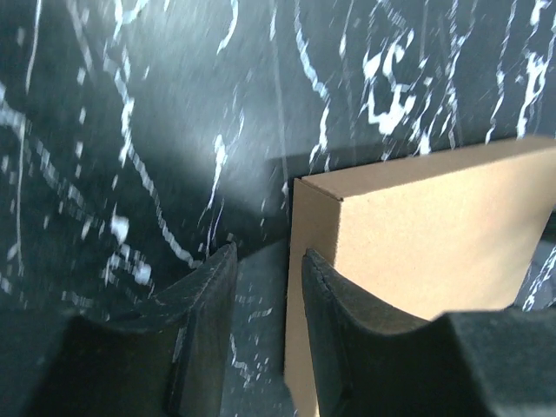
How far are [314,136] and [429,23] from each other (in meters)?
0.08

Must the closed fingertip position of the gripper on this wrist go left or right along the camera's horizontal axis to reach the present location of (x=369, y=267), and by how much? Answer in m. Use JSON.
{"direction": "right", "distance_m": 0.046}

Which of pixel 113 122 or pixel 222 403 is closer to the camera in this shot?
pixel 113 122

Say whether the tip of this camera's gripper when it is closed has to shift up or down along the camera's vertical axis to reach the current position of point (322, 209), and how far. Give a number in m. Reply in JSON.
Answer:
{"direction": "up", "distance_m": 0.019}

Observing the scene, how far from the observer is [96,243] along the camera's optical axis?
0.393ft

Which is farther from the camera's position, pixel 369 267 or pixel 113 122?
pixel 369 267

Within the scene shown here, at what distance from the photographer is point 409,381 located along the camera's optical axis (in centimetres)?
4.2

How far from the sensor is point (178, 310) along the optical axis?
78 millimetres

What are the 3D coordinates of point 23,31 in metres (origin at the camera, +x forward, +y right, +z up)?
(0.089, -0.065, 0.047)

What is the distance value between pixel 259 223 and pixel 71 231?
0.07 metres

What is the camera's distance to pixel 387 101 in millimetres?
163

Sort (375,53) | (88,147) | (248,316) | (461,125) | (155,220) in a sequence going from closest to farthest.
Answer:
(88,147) → (155,220) → (375,53) → (248,316) → (461,125)

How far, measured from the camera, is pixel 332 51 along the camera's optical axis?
13.7 centimetres

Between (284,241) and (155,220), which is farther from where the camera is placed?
(284,241)

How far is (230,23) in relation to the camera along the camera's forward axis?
0.11 m

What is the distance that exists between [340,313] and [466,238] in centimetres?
14.7

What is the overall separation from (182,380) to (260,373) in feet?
0.47

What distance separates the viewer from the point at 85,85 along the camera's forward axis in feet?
0.33

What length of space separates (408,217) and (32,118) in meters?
0.14

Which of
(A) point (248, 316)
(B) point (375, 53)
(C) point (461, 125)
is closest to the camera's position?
(B) point (375, 53)

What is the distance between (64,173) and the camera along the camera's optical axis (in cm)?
10.6

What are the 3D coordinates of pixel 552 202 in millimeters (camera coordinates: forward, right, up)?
(235, 197, 5)

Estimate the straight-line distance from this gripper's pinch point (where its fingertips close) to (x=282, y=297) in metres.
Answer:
0.04

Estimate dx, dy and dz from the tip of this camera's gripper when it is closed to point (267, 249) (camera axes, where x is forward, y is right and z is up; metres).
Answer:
(0.011, 0.000, 0.001)

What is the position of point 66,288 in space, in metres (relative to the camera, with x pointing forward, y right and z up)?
(0.120, -0.073, -0.028)

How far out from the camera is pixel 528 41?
201 millimetres

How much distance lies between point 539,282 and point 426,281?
314mm
